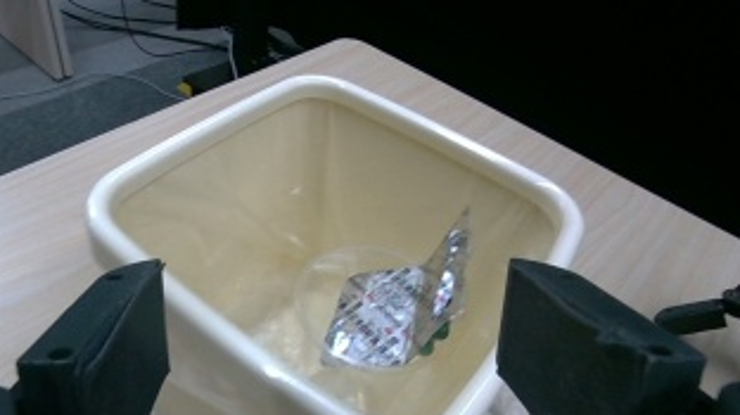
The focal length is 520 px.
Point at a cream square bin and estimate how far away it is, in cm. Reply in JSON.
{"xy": [316, 174], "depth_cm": 29.9}
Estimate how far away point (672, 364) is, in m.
0.07
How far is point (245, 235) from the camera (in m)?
0.29
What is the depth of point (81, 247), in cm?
36.0
